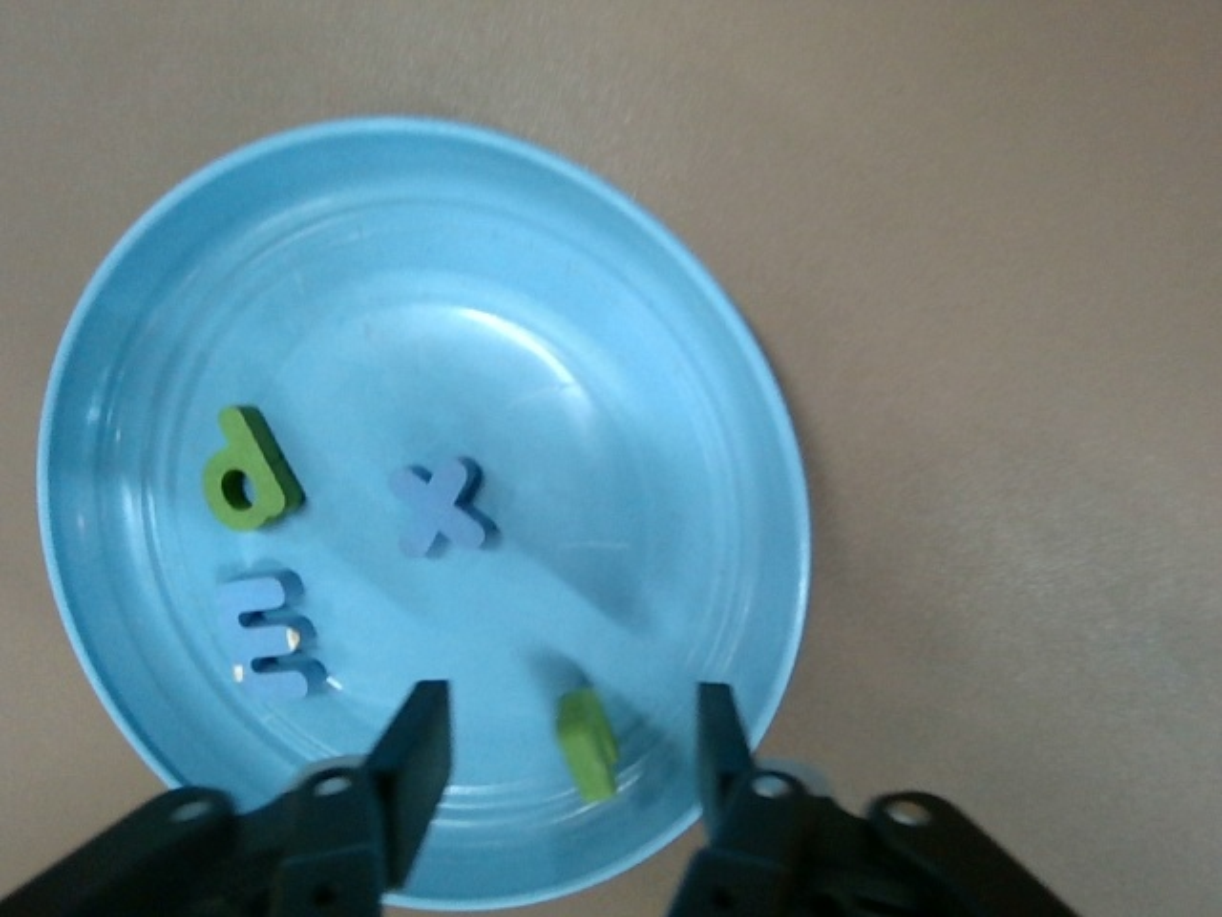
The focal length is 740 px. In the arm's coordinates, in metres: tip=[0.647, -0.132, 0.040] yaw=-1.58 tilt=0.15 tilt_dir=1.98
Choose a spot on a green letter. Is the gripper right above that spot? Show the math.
Green letter: pixel (589, 742)
Going straight down, the gripper lands at: (597, 677)
Gap right in the picture ≈ 0.000 m
Gap up in the picture ≈ -0.011 m
Picture right, in the arm's axes = (cos(yaw), sin(yaw)) = (cos(-1.58), sin(-1.58)) = (-0.009, -1.000)
Picture up, in the arm's axes = (-sin(yaw), cos(yaw)) = (1.000, -0.009)
Move = gap right × picture right + gap up × picture up = 0.000 × (-0.009, -1.000) + (-0.011) × (1.000, -0.009) = (-0.011, 0.000) m
Goal = tip + move = (0.647, -0.132) + (-0.011, 0.000) = (0.636, -0.132) m
Length of the move = √((-0.011)² + 0.000²) = 0.011 m
Lined up (within 0.02 m)? 0.011 < 0.02, so yes
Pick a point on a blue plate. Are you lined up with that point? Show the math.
Blue plate: pixel (629, 308)
Going straight down, the gripper lands at: (597, 677)
Gap right in the picture ≈ 0.011 m
Gap up in the picture ≈ 0.097 m
Picture right, in the arm's axes = (cos(yaw), sin(yaw)) = (cos(-1.58), sin(-1.58)) = (-0.009, -1.000)
Picture up, in the arm's axes = (-sin(yaw), cos(yaw)) = (1.000, -0.009)
Move = gap right × picture right + gap up × picture up = 0.011 × (-0.009, -1.000) + 0.097 × (1.000, -0.009) = (0.097, -0.012) m
Goal = tip + move = (0.647, -0.132) + (0.097, -0.012) = (0.744, -0.144) m
Length of the move = √(0.097² + (-0.012)²) = 0.098 m
Lined up (within 0.02 m)? 0.098 ≥ 0.02, so no
